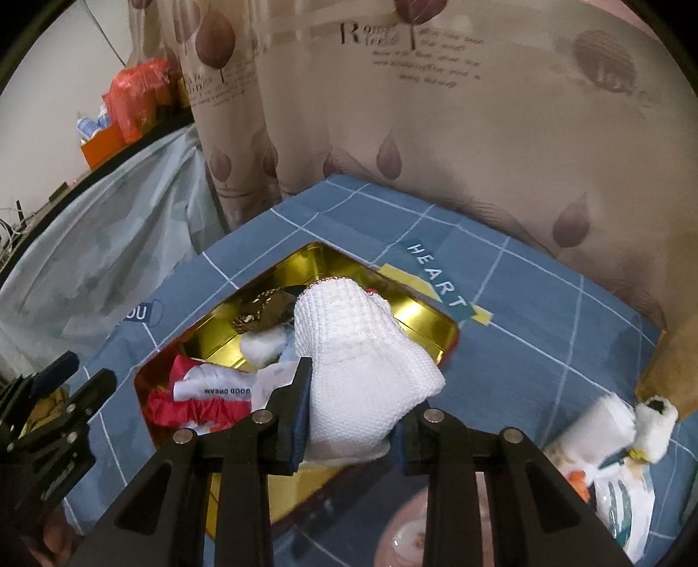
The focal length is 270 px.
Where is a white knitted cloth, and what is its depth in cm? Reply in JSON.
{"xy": [371, 374], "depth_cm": 9.5}
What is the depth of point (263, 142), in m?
0.544
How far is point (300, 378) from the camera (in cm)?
9.8
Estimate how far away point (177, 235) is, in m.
0.595
